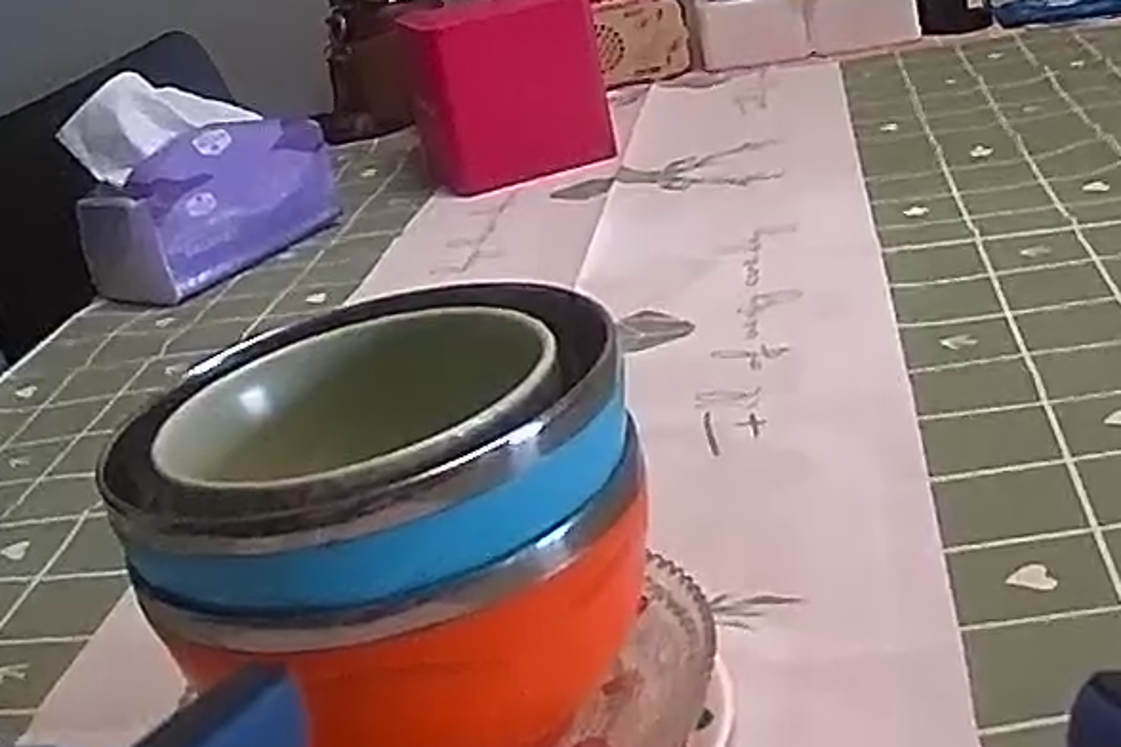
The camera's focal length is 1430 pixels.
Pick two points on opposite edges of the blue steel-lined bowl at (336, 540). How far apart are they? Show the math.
True size ~ 11.5 cm
Edges: (122, 542), (621, 367)
Size in the image = sqrt((621 - 122)**2 + (542 - 367)**2) = 529 px
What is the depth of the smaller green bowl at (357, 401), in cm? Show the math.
True size ~ 9.8 cm
Edges: (155, 467), (553, 343)
Size in the image = sqrt((553 - 155)**2 + (467 - 343)**2) = 417 px
Depth = focal length * true size / size in the image = 1430 * 9.8 / 417 = 33.6 cm
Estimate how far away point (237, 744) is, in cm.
11.3
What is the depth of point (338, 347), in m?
0.360
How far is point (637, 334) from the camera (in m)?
0.655
